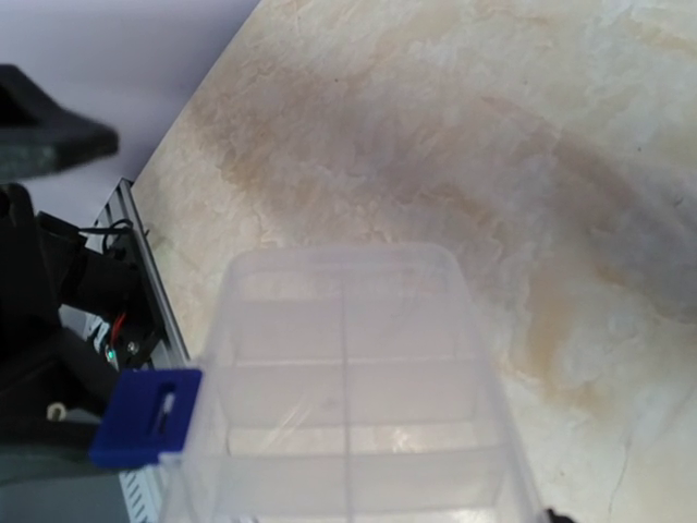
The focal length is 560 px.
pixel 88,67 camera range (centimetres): 60.9
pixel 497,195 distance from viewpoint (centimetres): 30.4
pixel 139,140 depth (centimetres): 69.8
